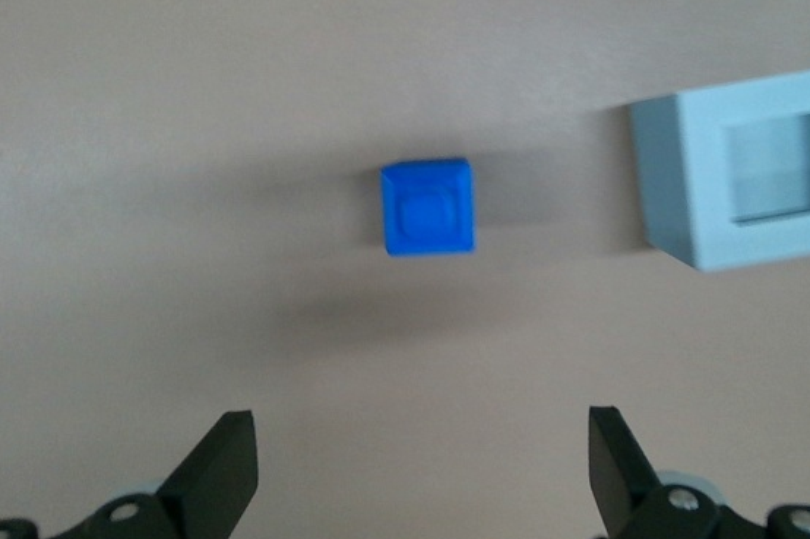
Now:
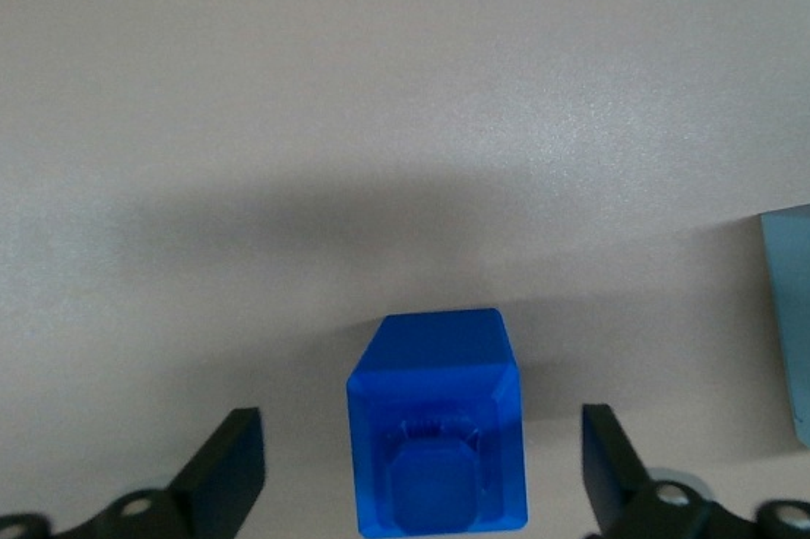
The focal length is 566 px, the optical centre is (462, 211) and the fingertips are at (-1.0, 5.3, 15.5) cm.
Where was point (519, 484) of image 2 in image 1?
[468, 226]
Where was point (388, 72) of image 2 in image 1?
[399, 5]
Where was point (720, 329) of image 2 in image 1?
[601, 173]
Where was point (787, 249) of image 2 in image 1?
[639, 120]
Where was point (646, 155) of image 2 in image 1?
[559, 64]
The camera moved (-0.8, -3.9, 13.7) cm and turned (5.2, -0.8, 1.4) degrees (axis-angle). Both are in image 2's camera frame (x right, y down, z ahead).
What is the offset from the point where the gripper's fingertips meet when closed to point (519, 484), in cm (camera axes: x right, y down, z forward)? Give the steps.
In image 1: (468, 226)
Lens distortion: small
Without the rotation = (468, 226) rotated by (-5.2, 0.8, -1.4) degrees = (477, 277)
Disparity in y = 277 - 484 = -207 px
Pixels from centre = 277 - 211 = 66 px
Depth = (focal length · move down - pixels from centre · move ahead) / disparity = (566 · (-3.9) - 66 · 13.7) / (-207) = (-2207.4 - 904.2) / (-207) = -3111.6 / (-207) = 15.0 cm
Right of the camera = (x - centre x) · depth / focal length = (519 - 462) · 15.0 / 566 = 1.5 cm
Down from the camera = (y - centre y) · depth / focal length = (484 - 211) · 15.0 / 566 = 7.2 cm
Offset = (right, down, depth) - fingertips = (1.5, 7.2, 15.0) - (-1.0, 5.3, 15.5) = (2.5, 1.9, -0.5) cm
Would the fingertips close on that exact spot? no
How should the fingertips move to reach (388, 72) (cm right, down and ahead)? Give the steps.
In image 1: (399, 5)
Lens distortion: small, but there's too little parallax to triangulate reliably
Estimated depth ≈ 21.3 cm
Right of the camera = (x - centre x) · depth / focal length = (388 - 462) · 21.3 / 566 = -2.8 cm
Down from the camera = (y - centre y) · depth / focal length = (72 - 211) · 21.3 / 566 = -5.2 cm
Offset = (right, down, depth) - fingertips = (-2.8, -5.2, 21.3) - (-1.0, 5.3, 15.5) = (-1.8, -10.5, 5.8) cm
Would the fingertips close on that exact spot? no
